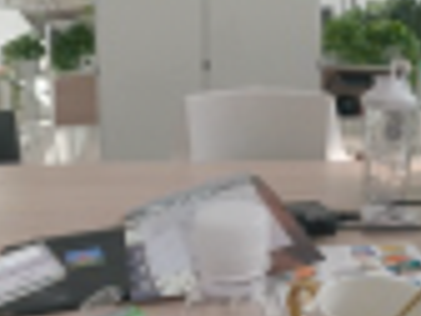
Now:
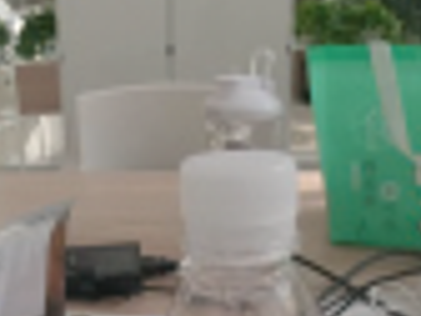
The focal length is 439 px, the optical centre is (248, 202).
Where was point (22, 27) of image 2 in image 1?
[53, 42]
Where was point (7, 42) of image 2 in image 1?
[42, 55]
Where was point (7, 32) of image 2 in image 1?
[41, 46]
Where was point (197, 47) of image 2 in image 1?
[232, 63]
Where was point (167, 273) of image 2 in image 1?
[349, 220]
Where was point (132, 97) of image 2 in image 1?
[239, 99]
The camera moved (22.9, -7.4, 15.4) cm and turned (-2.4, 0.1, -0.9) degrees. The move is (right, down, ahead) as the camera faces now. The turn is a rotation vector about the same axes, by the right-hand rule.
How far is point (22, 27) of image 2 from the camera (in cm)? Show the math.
In image 1: (53, 42)
Lens distortion: too large to triangulate
Depth by eye ~ 283.4 cm
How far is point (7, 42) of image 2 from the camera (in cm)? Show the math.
In image 1: (42, 55)
Lens distortion: too large to triangulate
Depth by eye ~ 279.1 cm
